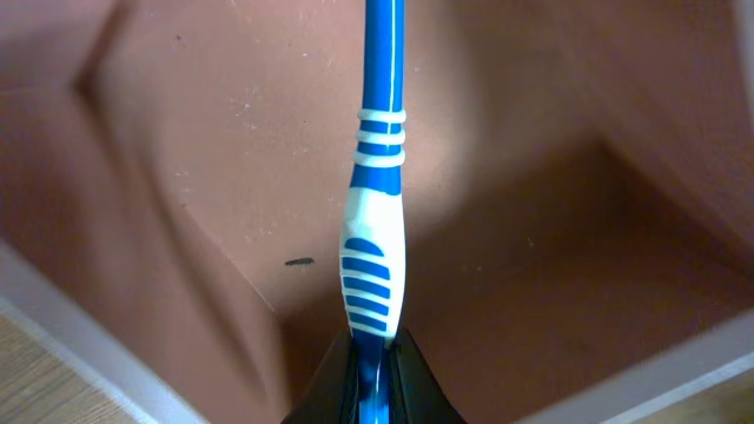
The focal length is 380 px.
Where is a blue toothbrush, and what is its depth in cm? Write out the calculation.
Location: (372, 237)
Endpoints: (346, 211), (402, 212)
Apparent size = √((402 − 346)² + (212 − 211)²) = 56 px
Physical size ≈ 1.1 cm
Distance from the camera = focal length × physical size / apparent size = 380 × 1.1 / 56 = 7.5 cm
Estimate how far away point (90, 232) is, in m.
0.127
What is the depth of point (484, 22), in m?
0.162
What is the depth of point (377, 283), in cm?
7.5
